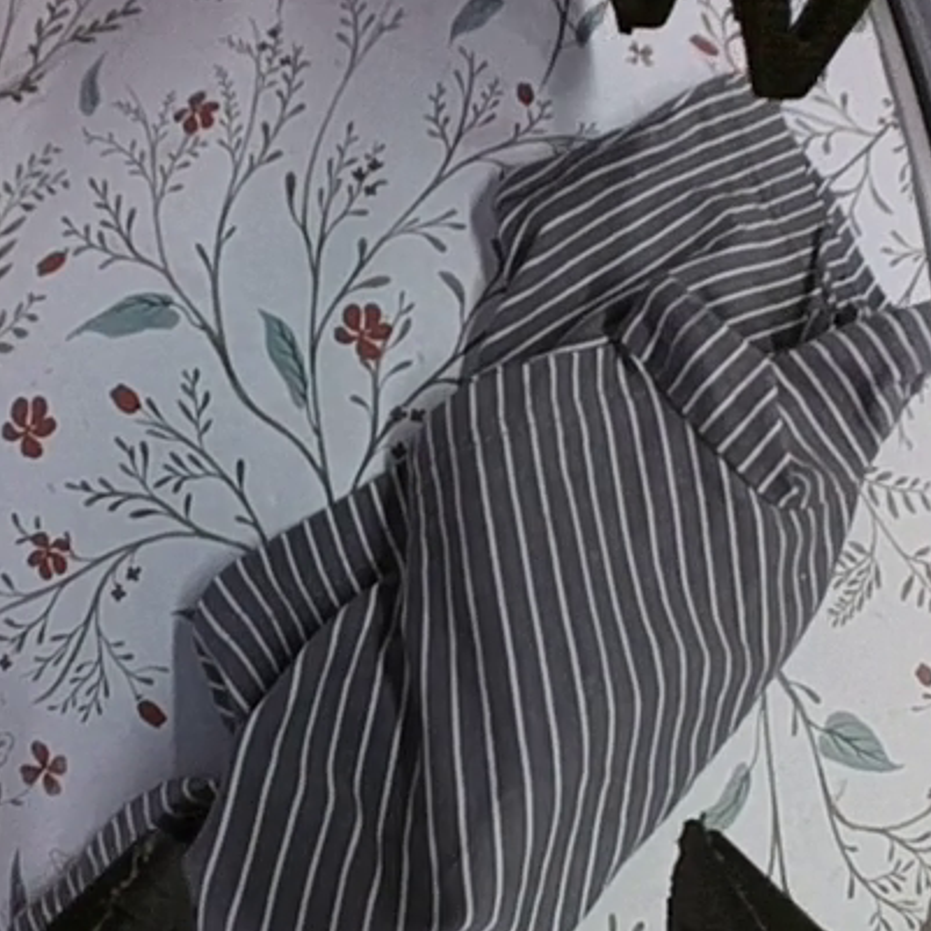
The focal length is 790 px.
side-to-side offset of the cloth at <479, 669> from fingertips
(in m) Positive means right.
0.009
